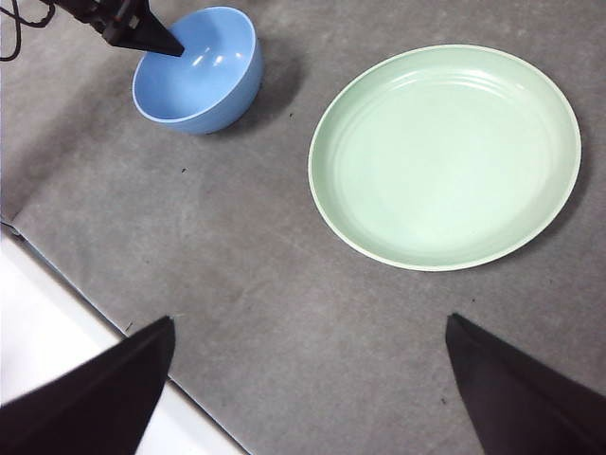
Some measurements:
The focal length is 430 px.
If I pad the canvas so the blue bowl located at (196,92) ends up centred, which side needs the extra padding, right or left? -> left
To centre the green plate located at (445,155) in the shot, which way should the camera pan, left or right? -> right
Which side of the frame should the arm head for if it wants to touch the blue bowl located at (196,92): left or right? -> left
